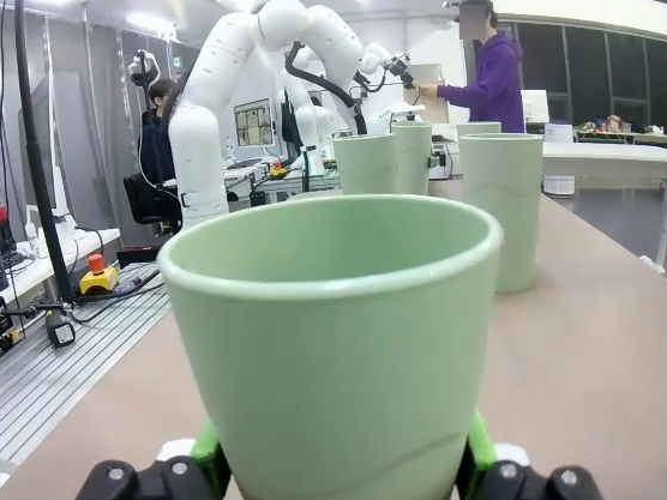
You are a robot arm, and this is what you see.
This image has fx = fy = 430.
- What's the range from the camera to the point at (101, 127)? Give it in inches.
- I'd say 154.4 inches.
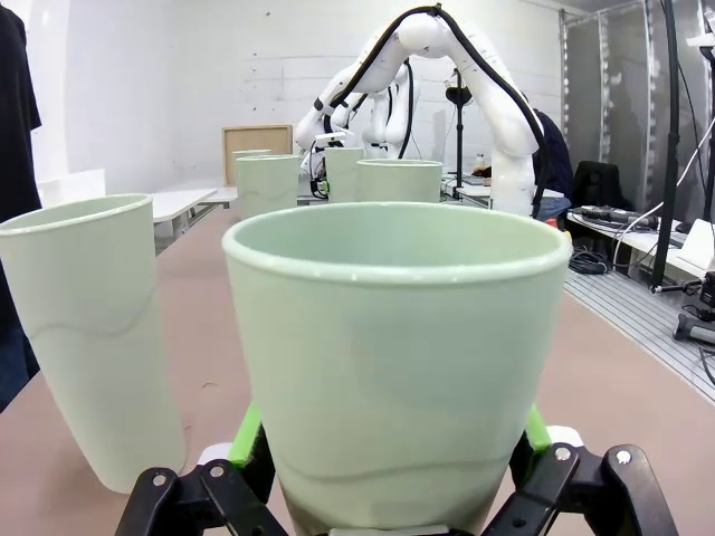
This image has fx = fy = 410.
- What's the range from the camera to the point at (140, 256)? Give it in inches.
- I'd say 6.6 inches.
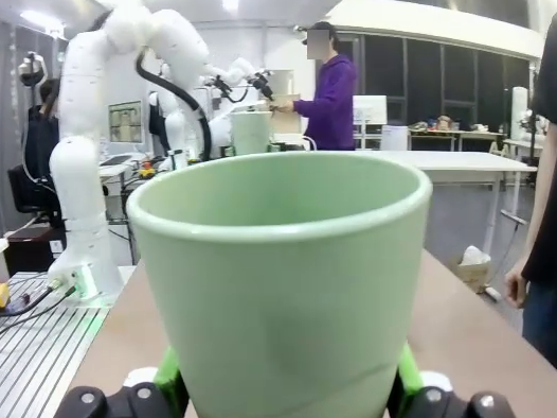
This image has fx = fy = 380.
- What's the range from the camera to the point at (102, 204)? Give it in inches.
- I'd say 33.6 inches.
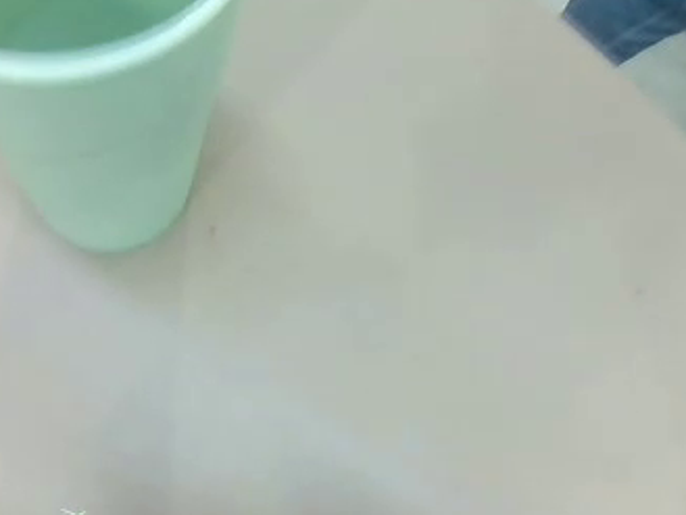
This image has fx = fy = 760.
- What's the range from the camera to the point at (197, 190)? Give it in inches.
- I'd say 12.0 inches.
